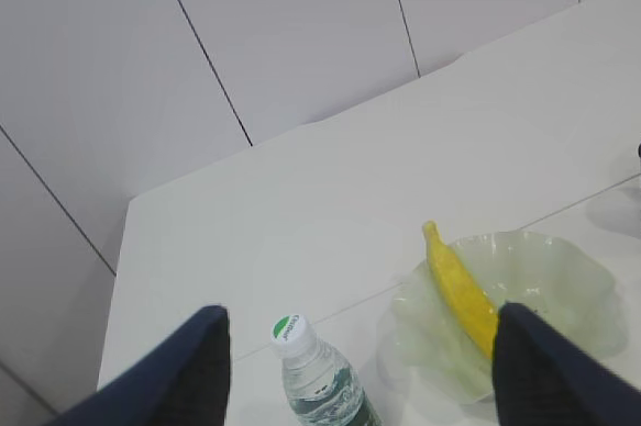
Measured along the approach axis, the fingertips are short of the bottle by 24.2 centimeters.
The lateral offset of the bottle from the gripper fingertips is 2.3 centimeters to the left.
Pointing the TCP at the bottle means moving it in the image down.
